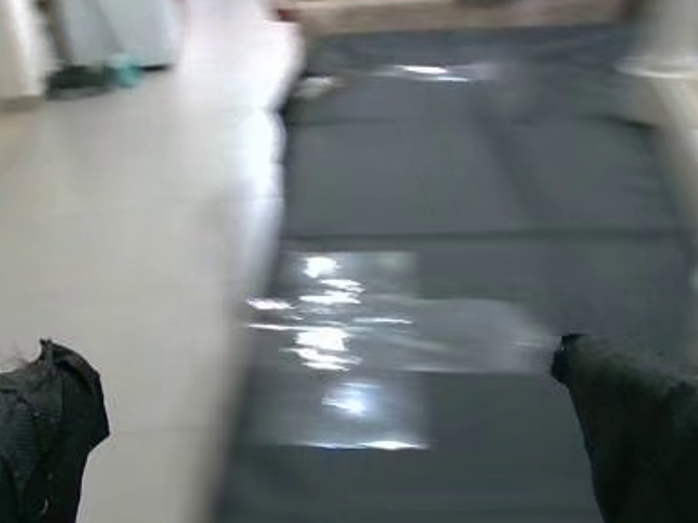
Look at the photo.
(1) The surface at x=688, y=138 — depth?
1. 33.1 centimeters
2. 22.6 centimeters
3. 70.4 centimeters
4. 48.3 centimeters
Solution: 4. 48.3 centimeters
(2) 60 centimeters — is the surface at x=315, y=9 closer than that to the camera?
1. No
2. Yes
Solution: 1. No
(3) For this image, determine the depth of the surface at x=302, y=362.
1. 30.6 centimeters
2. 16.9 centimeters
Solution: 1. 30.6 centimeters
